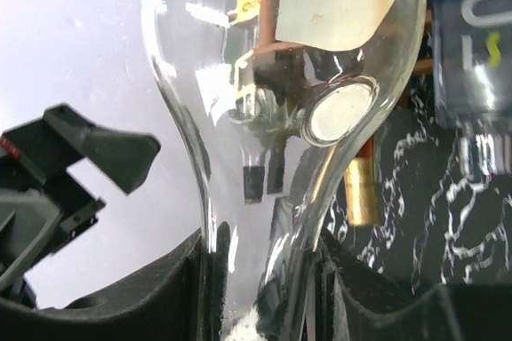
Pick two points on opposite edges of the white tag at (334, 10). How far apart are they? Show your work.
Physical size ≈ 2.5 cm
Edge pixels: (278, 10), (388, 10)
Apparent size = 388 - 278 = 110 px
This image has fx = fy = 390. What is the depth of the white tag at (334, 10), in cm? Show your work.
Depth = focal length · physical size / apparent size = 390 · 2.5 / 110 = 8.9 cm
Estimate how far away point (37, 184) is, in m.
0.311
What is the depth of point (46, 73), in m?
0.586
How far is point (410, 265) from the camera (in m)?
0.497
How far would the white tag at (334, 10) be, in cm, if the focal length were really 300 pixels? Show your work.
Depth = focal length · physical size / apparent size = 300 · 2.5 / 110 = 6.8 cm
